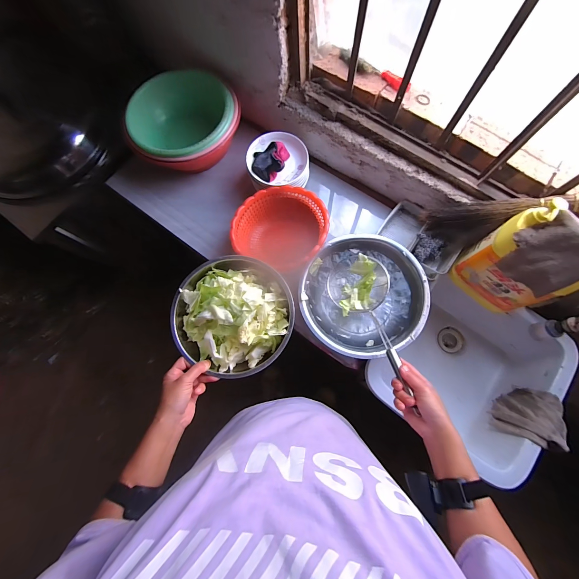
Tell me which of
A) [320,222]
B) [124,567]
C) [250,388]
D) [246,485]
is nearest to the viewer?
[124,567]

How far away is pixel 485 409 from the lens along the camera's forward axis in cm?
84.3

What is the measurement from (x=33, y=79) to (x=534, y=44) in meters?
1.603

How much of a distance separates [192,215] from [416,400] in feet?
2.620

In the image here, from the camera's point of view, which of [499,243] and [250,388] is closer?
[499,243]

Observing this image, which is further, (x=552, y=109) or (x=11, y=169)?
(x=11, y=169)

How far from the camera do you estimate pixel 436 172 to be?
727mm

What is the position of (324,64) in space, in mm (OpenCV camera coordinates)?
(97, -625, 753)

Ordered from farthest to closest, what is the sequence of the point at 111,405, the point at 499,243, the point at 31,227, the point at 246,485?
the point at 111,405, the point at 31,227, the point at 499,243, the point at 246,485

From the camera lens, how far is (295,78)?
76.6cm

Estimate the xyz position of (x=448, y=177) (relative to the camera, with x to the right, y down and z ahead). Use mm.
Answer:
(421, -297, 717)

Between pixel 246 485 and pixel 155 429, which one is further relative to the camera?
pixel 155 429

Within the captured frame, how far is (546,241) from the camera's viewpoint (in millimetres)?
539

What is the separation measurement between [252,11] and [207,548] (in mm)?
945

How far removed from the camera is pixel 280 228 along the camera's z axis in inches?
32.08

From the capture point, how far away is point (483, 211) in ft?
2.152

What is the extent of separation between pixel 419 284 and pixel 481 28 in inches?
22.28

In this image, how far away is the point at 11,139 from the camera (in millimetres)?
935

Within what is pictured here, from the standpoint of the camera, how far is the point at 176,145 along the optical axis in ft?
2.867

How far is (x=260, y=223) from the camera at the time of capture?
2.715 ft

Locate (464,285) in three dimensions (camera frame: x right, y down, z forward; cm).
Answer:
(48.0, -1.1, 74.3)

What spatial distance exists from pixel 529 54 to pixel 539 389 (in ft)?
2.678

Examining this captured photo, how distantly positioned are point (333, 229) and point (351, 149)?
70.3 centimetres
